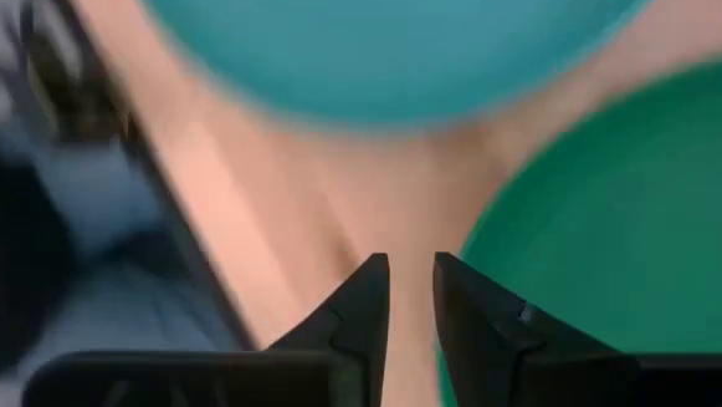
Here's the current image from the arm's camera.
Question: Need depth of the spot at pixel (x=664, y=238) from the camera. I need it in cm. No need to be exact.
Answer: It's 16 centimeters away.

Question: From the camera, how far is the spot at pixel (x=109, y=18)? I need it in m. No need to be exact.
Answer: I'd estimate 0.27 meters.

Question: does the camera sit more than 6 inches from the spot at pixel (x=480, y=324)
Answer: Nope

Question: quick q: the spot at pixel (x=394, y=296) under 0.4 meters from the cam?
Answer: Yep

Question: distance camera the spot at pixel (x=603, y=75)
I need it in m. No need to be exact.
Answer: Its depth is about 0.16 meters.

